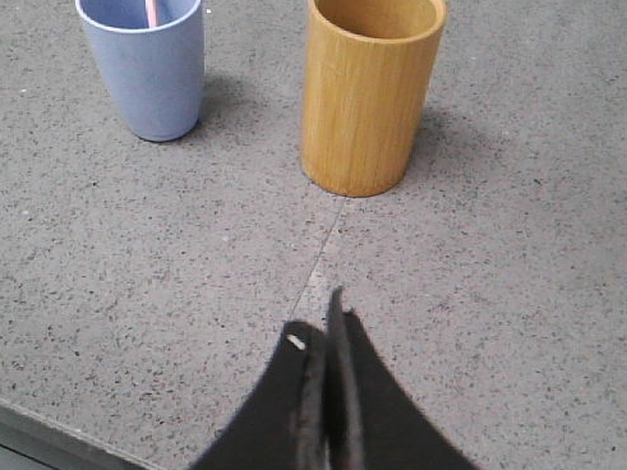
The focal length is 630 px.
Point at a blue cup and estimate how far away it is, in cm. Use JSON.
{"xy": [152, 68], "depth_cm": 40.1}
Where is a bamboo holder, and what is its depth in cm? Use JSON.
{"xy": [376, 18], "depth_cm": 41.2}
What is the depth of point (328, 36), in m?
0.352
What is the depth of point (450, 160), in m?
0.469
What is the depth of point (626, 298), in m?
0.396
